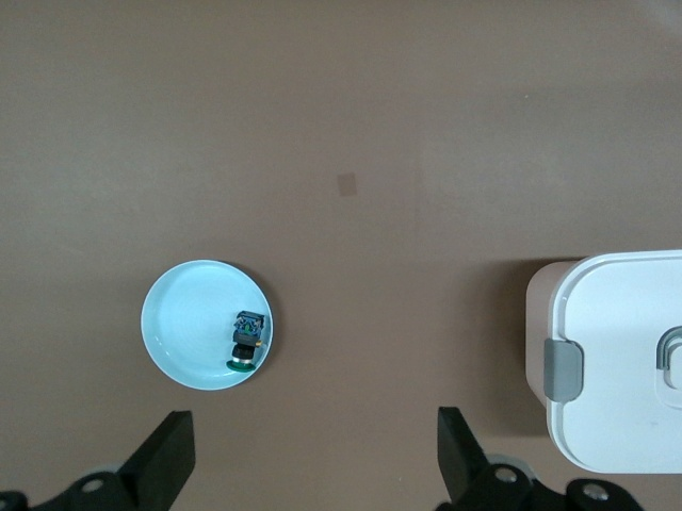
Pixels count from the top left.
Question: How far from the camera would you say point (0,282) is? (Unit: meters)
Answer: The camera is 0.59 m from point (0,282).

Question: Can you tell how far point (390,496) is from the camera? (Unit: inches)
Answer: Looks like 24 in.

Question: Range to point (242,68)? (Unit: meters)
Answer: Close to 0.55 m.

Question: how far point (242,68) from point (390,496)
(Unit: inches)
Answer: It's about 25 in.

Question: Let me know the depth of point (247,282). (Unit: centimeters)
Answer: It's roughly 57 cm from the lens.

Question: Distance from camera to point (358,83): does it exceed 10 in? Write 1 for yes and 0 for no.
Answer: 1

